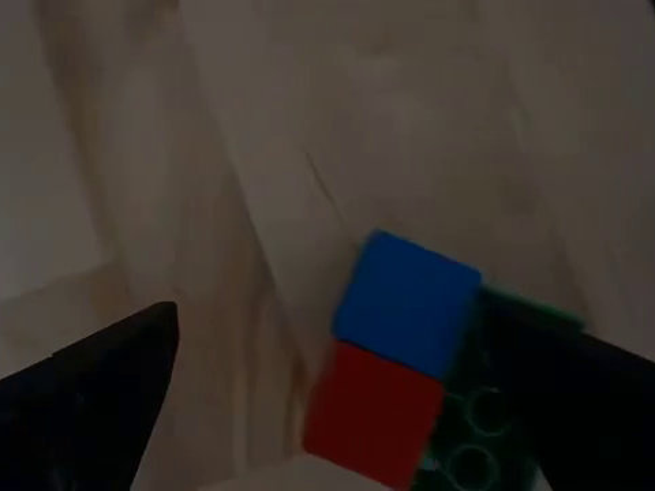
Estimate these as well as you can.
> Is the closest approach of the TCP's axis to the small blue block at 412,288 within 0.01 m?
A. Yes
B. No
B
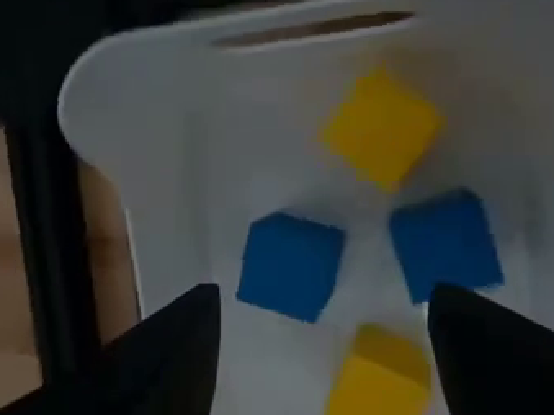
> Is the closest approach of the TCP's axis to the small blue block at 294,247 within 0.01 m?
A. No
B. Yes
A
